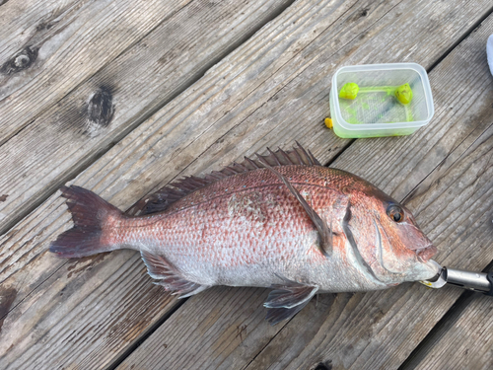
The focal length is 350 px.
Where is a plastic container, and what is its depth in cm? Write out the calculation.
Location: (381, 101)
Edge pixels: (330, 108), (431, 94)
Size in the image = √((431 − 330)² + (108 − 94)²) = 102 px
True size ≈ 11.8 cm
Distance = focal length × true size ÷ size in the image = 350 × 11.8 ÷ 102 = 40.5 cm
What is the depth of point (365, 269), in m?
0.302
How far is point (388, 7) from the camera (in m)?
0.437
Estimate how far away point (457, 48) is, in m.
0.427
